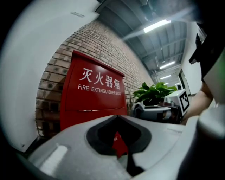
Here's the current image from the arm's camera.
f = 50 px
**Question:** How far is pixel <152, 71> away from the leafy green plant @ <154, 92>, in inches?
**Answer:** It's about 153.3 inches.

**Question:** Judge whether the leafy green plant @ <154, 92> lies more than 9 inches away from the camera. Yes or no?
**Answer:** Yes.

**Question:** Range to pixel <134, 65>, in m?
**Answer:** 1.401 metres, roughly.

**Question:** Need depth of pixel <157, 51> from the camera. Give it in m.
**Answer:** I'd estimate 2.045 metres.

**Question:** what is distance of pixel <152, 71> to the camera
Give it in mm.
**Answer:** Roughly 3274 millimetres.

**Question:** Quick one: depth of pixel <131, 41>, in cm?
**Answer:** That's 186.3 centimetres.

